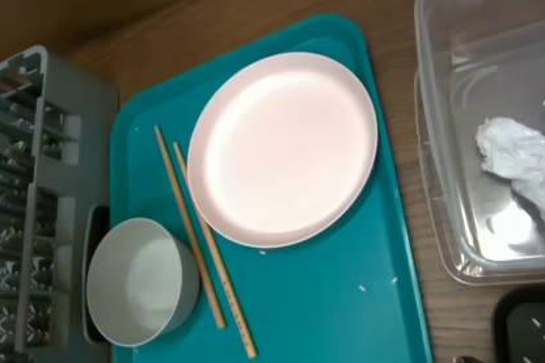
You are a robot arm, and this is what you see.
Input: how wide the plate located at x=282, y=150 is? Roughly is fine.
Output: 186 millimeters or so.
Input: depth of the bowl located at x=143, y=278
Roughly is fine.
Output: Roughly 453 millimeters from the viewpoint.
